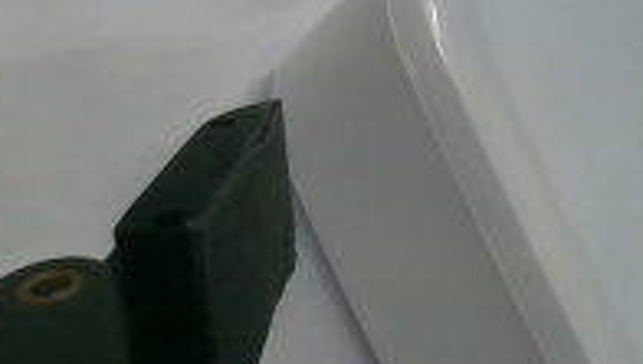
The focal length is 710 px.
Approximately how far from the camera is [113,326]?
70 mm

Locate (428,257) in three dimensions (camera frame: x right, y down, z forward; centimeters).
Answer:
(2.1, 1.5, 14.0)

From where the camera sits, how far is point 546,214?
120mm

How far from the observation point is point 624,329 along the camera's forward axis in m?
0.12

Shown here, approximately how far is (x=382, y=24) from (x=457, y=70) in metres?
0.02

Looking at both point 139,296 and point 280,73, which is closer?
point 139,296

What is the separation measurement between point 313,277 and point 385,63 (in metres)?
0.06

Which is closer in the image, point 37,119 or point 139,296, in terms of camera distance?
point 139,296

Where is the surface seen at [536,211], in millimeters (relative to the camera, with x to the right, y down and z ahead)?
(37, 5, 119)

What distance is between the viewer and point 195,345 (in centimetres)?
8.0

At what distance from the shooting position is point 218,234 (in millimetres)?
81

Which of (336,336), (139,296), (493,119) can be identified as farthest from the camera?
(336,336)

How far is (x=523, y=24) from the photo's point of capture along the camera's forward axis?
131 mm

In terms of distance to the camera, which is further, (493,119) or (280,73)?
(280,73)

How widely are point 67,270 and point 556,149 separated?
84 millimetres

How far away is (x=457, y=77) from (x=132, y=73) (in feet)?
0.24

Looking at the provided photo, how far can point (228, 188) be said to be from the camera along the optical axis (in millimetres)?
84

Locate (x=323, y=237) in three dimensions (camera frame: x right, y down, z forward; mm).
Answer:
(1, 13, 164)

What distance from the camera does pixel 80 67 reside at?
0.497ft

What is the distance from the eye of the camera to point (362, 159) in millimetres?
143

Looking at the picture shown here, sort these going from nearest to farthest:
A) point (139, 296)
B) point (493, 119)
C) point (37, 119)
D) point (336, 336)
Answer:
point (139, 296)
point (493, 119)
point (37, 119)
point (336, 336)

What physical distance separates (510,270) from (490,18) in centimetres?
4.6
